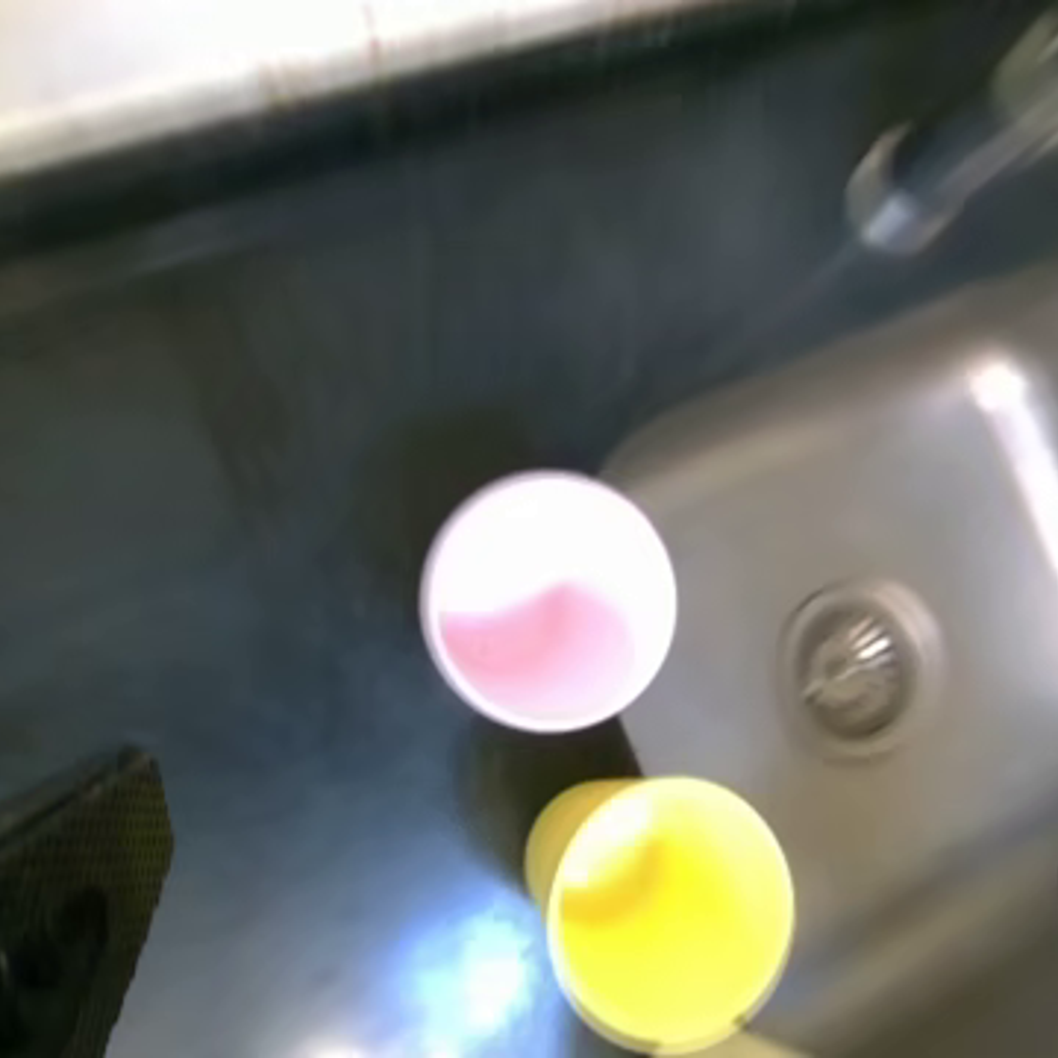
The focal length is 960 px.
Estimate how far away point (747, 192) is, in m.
0.409
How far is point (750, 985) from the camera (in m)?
0.278
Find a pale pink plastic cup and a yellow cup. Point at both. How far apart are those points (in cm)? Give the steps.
Pale pink plastic cup: pixel (545, 601), depth ≈ 30.4 cm
Yellow cup: pixel (656, 868), depth ≈ 31.4 cm
Offset across the image ≈ 9.6 cm
Depth offset = 31.4 − 30.4 = 1.0 cm
Total distance = √(offset across the image² + depth offset²) = √(9.6² + 1.0²) = 9.7 cm
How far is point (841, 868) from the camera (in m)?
0.384
